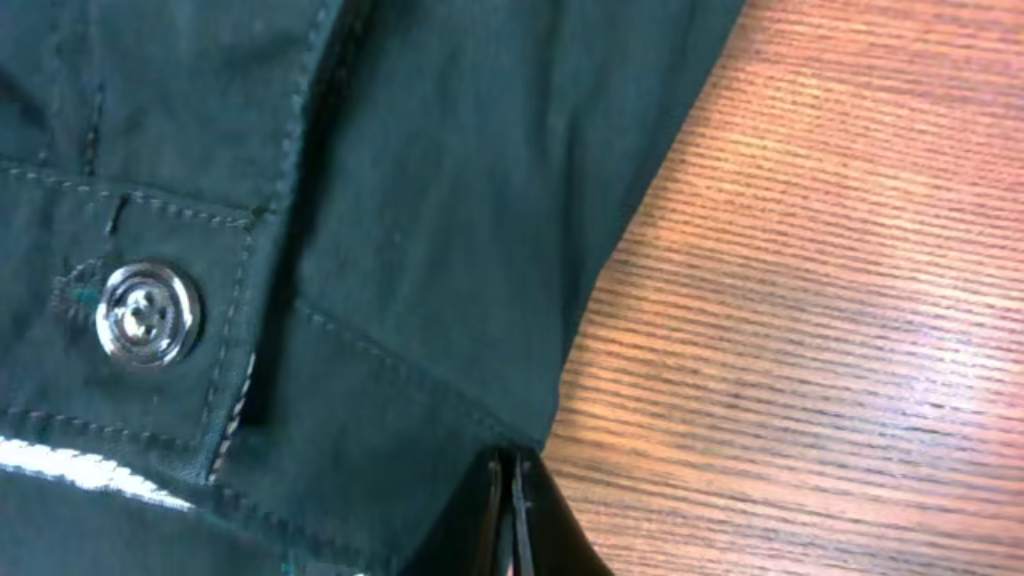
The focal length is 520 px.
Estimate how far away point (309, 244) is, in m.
0.114
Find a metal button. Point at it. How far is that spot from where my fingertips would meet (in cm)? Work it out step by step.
Where the fingertips would meet: at (508, 472), depth ≈ 9.5 cm
Metal button: at (148, 312), depth ≈ 11.3 cm
Forward = object depth - fingertip depth = 11.3 - 9.5 = 1.8 cm
Right of the fingertips ≈ -7.9 cm
Down from the fingertips ≈ -2.8 cm
Total distance = √(forward² + right² + down²) = √(1.8² + (-7.9)² + (-2.8)²) = 8.6 cm
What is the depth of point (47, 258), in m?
0.113
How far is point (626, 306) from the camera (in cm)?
11.9
